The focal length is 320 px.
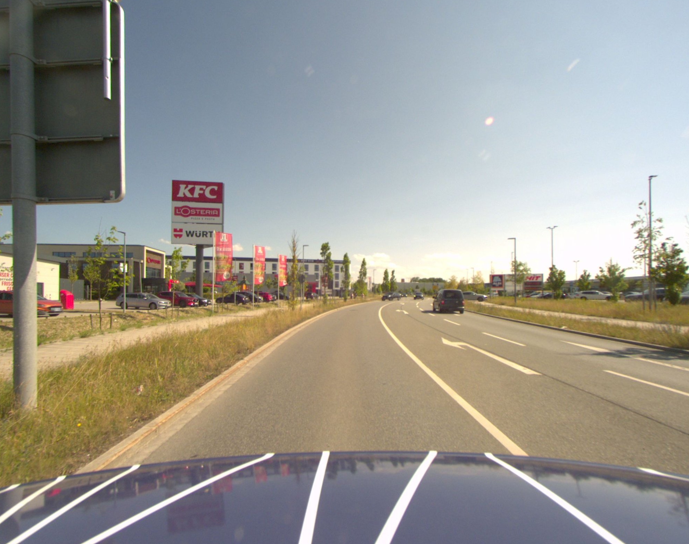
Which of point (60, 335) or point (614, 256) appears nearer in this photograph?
point (60, 335)

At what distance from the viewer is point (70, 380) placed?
16.4 feet

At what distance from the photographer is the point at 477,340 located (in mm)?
10806

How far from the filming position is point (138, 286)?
52.1 metres

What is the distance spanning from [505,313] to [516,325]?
484 centimetres

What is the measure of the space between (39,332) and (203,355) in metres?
13.9

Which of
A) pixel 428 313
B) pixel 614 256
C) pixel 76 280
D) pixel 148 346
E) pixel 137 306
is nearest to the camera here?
pixel 148 346

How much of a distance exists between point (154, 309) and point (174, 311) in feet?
5.12

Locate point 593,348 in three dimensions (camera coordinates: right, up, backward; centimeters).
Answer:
(754, -235, -1002)

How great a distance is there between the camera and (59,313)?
17.5 m

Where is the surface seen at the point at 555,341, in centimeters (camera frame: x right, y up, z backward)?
(715, -241, -1112)

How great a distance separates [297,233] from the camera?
1986 cm

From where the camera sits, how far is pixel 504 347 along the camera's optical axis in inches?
382

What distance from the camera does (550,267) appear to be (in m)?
44.7

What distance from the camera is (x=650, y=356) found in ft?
29.2

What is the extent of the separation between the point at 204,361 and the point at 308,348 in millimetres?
3792

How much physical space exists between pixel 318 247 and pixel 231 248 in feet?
26.5

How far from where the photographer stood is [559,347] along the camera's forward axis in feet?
32.5

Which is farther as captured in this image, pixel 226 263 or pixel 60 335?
pixel 226 263

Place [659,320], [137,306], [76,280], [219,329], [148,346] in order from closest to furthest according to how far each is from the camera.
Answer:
1. [148,346]
2. [219,329]
3. [659,320]
4. [137,306]
5. [76,280]

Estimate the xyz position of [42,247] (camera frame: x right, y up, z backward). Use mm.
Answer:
(-53564, 4244, -53018)

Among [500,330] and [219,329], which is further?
[500,330]

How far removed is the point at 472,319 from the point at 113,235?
65.9ft
